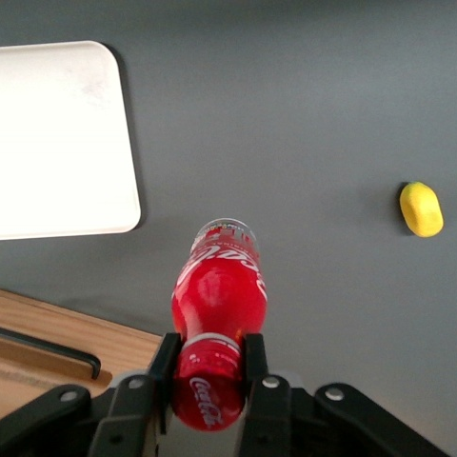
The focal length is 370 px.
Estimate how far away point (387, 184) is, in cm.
54.3
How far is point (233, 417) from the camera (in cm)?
12.2
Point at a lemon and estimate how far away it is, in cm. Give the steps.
Location: (422, 209)
Opposite edges: (413, 182), (428, 236)
Apparent size = sqrt((428 - 413)^2 + (236 - 182)^2) = 56 px
Physical size ≈ 8.0 cm
Distance = focal length * physical size / apparent size = 370 * 8.0 / 56 = 52.9 cm
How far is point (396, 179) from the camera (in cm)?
54.1
